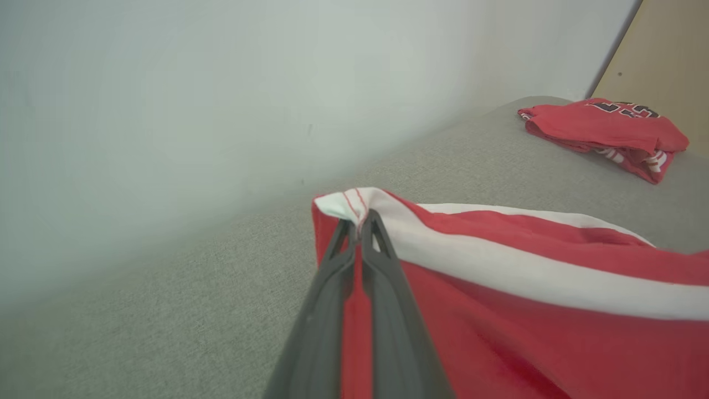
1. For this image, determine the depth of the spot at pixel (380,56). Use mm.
437
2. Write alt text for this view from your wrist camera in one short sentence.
A gripper pinches a red and white cloth on a grey surface, with a bundled red garment farther back.
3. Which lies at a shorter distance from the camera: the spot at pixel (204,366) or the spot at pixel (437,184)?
spot at pixel (204,366)
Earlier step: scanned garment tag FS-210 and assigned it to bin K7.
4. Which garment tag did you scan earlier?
FS-210
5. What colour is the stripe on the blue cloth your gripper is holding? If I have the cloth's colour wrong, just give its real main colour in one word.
Red
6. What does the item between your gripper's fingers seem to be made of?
Soft, thin fabric
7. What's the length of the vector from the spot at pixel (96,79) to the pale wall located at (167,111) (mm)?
66
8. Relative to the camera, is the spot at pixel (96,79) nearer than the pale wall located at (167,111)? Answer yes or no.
yes
